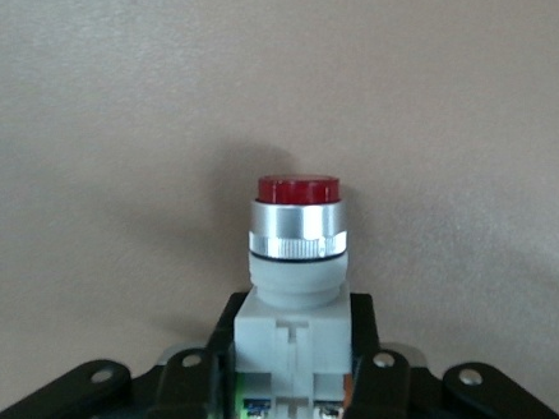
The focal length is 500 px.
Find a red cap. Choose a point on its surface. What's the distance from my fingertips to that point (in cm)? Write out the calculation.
Where the fingertips would meet: pixel (299, 340), depth ≈ 16.4 cm
Red cap: pixel (289, 189), depth ≈ 13.5 cm
Forward = object depth - fingertip depth = 13.5 - 16.4 = -2.9 cm
Right of the fingertips ≈ -0.1 cm
Down from the fingertips ≈ -5.2 cm
Total distance = √(forward² + right² + down²) = √((-2.9)² + (-0.1)² + (-5.2)²) = 6.0 cm
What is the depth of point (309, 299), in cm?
13.3
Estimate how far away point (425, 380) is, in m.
0.12
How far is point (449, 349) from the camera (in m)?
0.18
